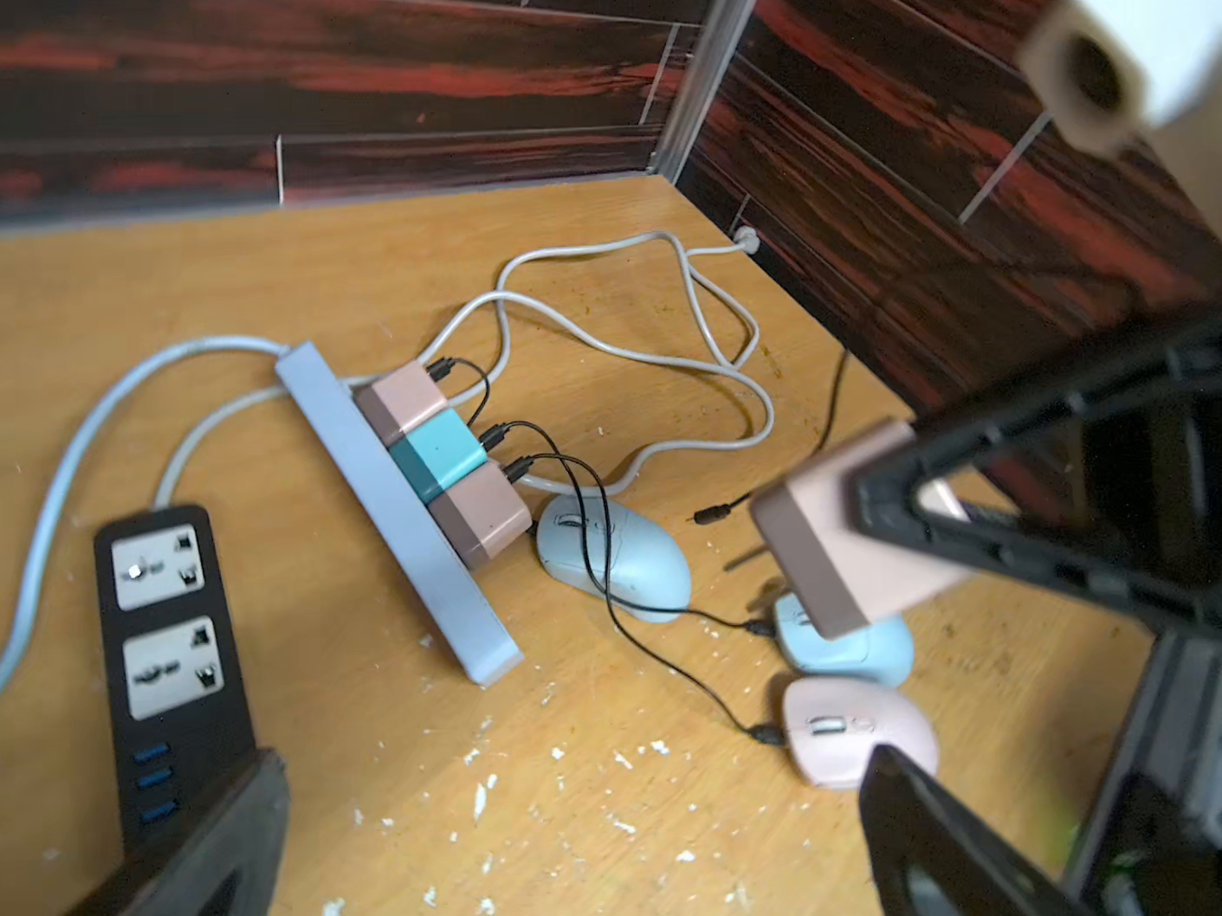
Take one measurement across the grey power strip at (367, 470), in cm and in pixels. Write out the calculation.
Physical size ≈ 22.0 cm
Edges: (290, 352), (502, 674)
Size in the image = √((502 - 290)² + (674 - 352)²) = 386 px
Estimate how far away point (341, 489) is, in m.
0.366
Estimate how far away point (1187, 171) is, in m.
0.133
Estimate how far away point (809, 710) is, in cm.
34.8
